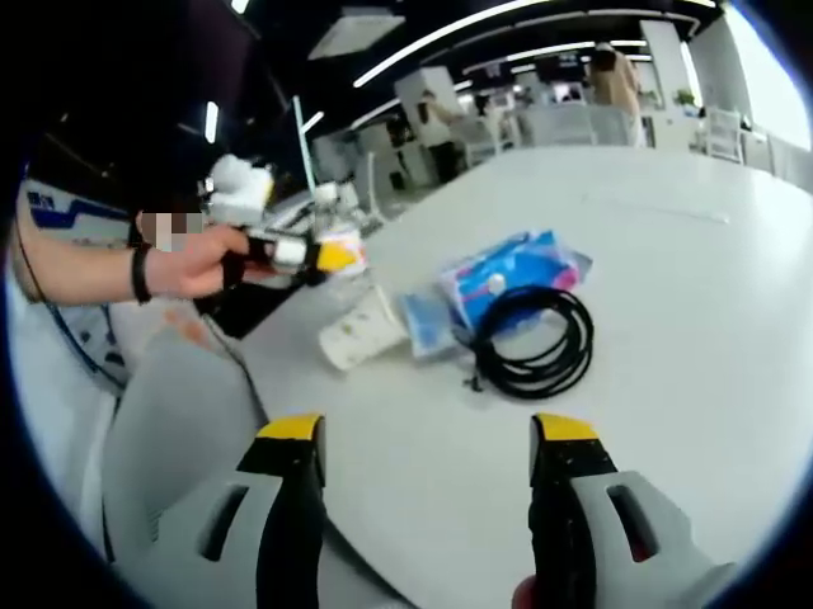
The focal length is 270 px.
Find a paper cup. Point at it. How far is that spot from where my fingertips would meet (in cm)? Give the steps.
Where the fingertips would meet: pixel (440, 407), depth ≈ 12.8 cm
Paper cup: pixel (371, 329), depth ≈ 25.3 cm
Forward = object depth - fingertip depth = 25.3 - 12.8 = 12.5 cm
Right of the fingertips ≈ -5.6 cm
Down from the fingertips ≈ -2.5 cm
Total distance = √(forward² + right² + down²) = √(12.5² + (-5.6)² + (-2.5)²) = 13.9 cm
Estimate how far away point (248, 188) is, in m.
0.221
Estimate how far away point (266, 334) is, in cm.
43.4
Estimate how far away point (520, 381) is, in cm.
18.9
